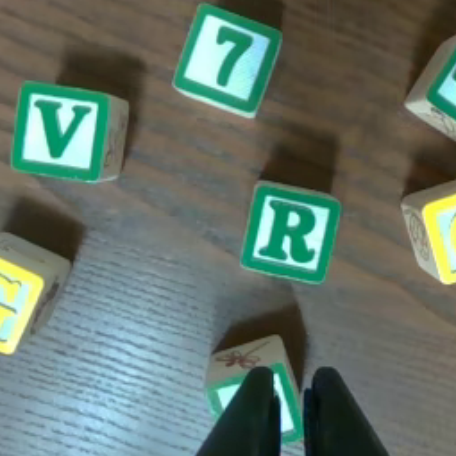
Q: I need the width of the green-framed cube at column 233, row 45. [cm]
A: That'd be about 3.0 cm.
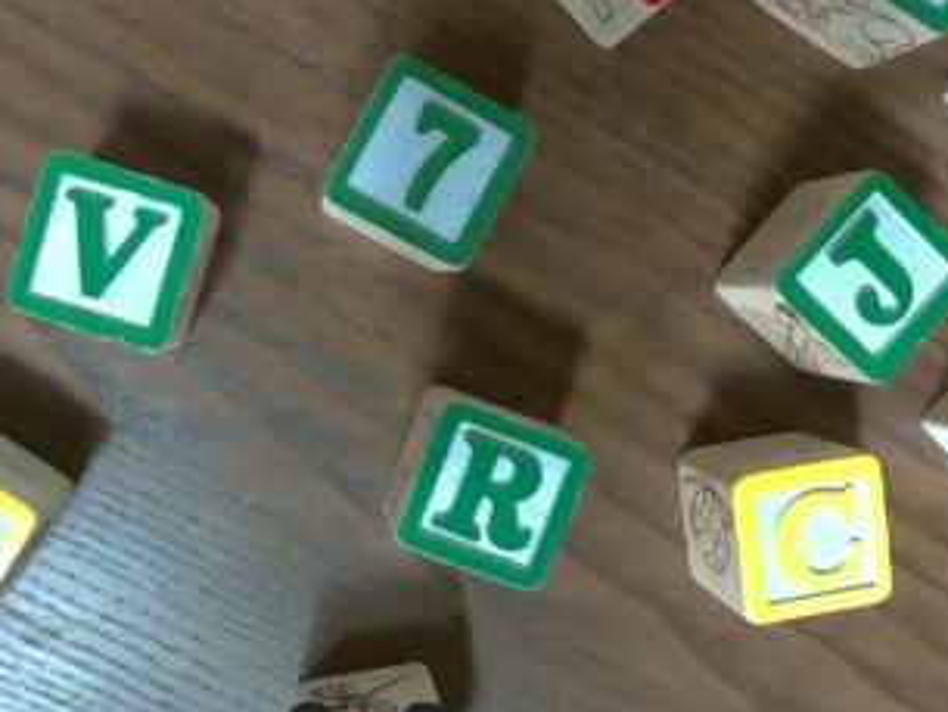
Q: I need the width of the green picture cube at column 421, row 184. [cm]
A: That'd be about 3.0 cm.
